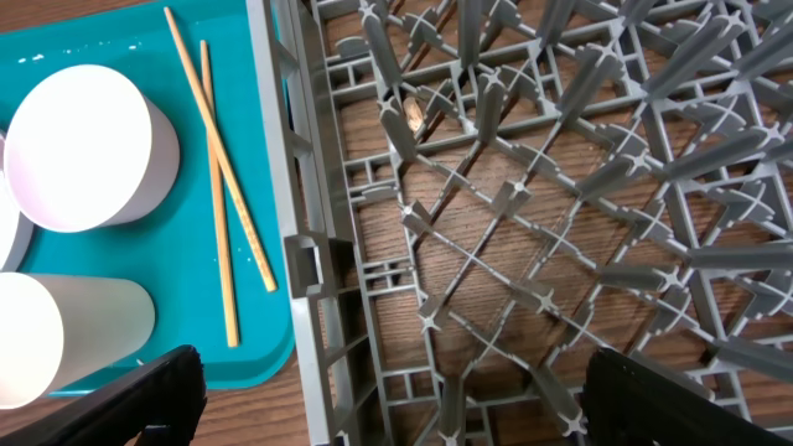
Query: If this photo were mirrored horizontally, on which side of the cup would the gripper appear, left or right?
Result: left
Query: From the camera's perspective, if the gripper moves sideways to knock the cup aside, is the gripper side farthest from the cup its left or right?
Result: right
